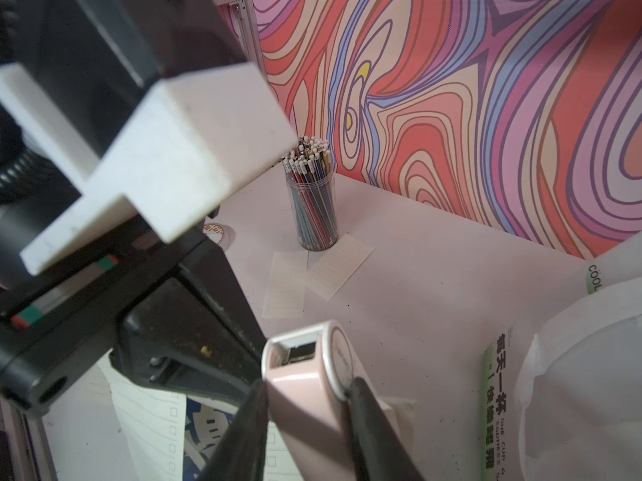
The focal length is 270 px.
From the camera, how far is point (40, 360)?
0.07m

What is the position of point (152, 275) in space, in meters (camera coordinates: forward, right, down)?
(0.100, -0.065, 0.012)

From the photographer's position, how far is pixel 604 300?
0.623ft

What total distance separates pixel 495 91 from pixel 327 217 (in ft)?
1.08

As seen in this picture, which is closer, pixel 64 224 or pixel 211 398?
pixel 64 224

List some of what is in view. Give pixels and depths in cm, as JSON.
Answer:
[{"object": "pen cup", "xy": [313, 207], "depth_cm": 47.2}]

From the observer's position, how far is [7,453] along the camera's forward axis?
34.3 cm

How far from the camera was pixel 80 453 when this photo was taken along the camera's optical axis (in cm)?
34.0

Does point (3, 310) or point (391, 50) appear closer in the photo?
point (3, 310)

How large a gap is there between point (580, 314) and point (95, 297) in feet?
0.94

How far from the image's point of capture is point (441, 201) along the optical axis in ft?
1.97

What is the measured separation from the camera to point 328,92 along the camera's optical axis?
624 millimetres

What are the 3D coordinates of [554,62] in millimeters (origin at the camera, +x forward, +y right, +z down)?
(383, 322, -229)

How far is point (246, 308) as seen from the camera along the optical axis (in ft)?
0.41

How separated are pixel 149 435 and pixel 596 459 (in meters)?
0.25

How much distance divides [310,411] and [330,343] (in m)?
0.02

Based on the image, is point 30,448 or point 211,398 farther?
point 30,448

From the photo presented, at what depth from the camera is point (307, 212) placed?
48.2 centimetres
